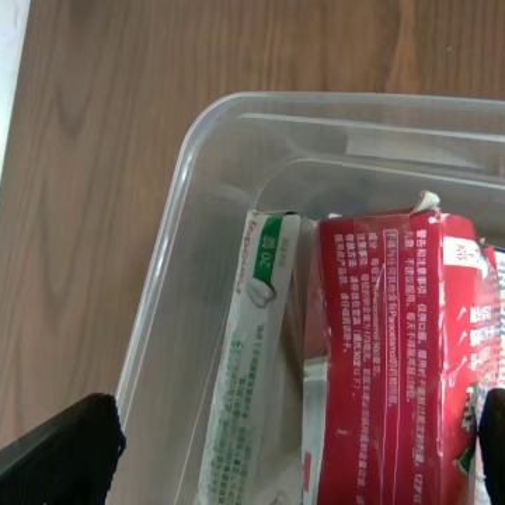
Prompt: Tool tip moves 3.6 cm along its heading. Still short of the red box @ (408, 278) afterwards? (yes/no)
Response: No.

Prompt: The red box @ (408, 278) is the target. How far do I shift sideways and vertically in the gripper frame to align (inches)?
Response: 1.0 in right, 0.9 in up.

